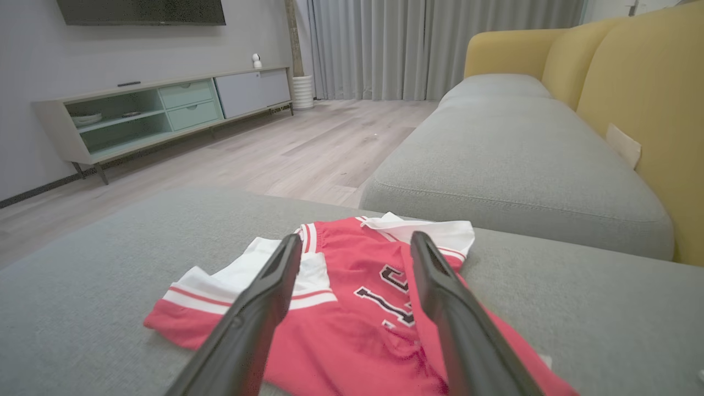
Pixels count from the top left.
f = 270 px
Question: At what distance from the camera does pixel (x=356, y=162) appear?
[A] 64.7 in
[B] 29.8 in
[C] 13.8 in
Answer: [A]

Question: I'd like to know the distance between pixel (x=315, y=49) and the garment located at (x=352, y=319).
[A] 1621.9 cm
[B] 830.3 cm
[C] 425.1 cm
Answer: [C]

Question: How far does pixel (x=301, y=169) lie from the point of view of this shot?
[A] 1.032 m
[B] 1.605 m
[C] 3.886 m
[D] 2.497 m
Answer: [B]

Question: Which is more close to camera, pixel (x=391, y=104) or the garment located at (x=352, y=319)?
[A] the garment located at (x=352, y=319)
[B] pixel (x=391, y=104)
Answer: [A]

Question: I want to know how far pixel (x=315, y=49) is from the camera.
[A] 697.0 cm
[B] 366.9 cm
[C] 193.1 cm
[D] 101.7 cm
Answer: [B]

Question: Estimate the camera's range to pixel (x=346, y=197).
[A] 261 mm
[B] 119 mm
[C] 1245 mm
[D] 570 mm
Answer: [C]

